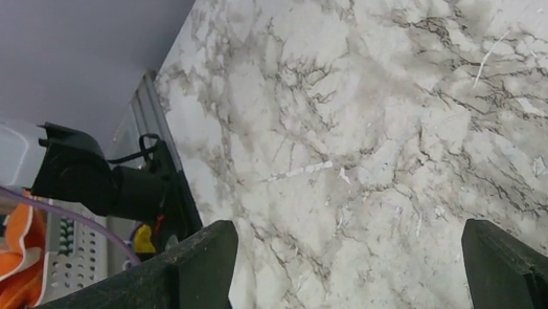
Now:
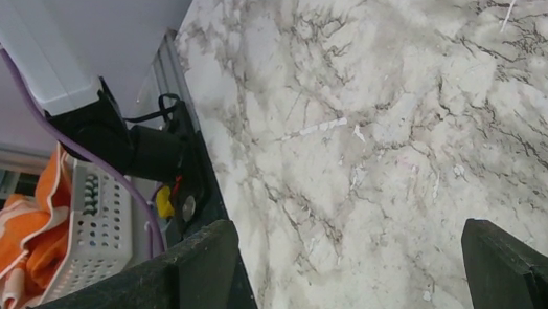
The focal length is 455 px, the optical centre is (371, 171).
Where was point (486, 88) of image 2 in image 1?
[462, 137]
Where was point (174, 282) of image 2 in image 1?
on the gripper
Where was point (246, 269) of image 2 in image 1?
[232, 307]
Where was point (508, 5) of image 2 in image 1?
[479, 64]
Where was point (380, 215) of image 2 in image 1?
[366, 252]
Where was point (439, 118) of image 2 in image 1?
[420, 163]
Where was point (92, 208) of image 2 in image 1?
[66, 249]
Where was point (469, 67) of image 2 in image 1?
[445, 118]
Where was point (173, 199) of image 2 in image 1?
[154, 238]
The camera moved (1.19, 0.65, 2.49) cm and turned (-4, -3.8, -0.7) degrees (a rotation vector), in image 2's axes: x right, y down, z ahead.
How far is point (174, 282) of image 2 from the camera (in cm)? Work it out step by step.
Match in image 1: it moves with the camera, so can't triangulate
Depth by eye ≈ 9.8 cm
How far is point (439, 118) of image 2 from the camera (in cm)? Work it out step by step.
Match in image 1: (420, 163)
Lens distortion: small
Corrected for the turn = (420, 163) rotated by (4, 3.8, 0.7) degrees = (451, 132)
Parallax in y = 132 - 118 = 14 px
Pixels from centre = 132 - 171 = -39 px
Depth = (focal length * move down - pixels from centre * move ahead) / parallax = (455 * 0.65 - (-39) * 2.49) / 14 = (295.75 - (-97.11)) / 14 = 392.86 / 14 = 28.1 cm
